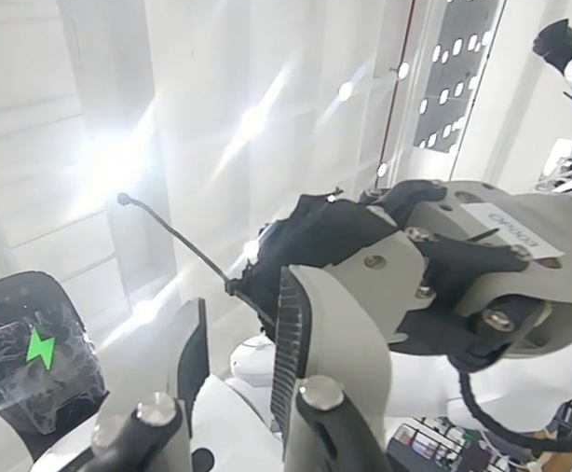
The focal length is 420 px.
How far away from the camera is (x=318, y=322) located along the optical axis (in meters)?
0.103

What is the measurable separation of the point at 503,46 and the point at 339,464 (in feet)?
29.970

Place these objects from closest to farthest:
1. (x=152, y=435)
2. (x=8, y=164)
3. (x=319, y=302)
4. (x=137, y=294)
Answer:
(x=152, y=435) → (x=319, y=302) → (x=8, y=164) → (x=137, y=294)

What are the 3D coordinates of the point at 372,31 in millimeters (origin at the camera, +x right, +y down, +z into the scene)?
(1368, -3358, 7909)

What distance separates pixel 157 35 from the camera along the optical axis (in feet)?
17.014

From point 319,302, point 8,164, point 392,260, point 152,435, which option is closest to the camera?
point 152,435

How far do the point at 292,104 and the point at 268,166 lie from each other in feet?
3.361

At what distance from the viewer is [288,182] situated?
731.3 centimetres

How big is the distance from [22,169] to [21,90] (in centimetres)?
80.5

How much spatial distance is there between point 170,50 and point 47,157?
1995 mm

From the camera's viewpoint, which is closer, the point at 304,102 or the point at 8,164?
the point at 8,164

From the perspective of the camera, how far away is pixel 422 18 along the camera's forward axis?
28.311ft

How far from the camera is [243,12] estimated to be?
19.613 ft

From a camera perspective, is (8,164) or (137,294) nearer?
(8,164)

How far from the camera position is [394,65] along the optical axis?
8727 millimetres

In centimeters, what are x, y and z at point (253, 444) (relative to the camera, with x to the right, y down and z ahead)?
(-3.3, 21.3, 39.4)

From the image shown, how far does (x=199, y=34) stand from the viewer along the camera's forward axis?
219.32 inches

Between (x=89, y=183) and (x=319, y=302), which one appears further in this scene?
(x=89, y=183)

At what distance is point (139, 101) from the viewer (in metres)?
5.249

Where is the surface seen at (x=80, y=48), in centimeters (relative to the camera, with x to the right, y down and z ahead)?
(-231.6, -204.5, 471.3)

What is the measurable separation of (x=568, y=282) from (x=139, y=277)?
239.40 inches

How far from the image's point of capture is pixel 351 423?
0.252 ft

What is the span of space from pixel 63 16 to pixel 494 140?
6.955 m
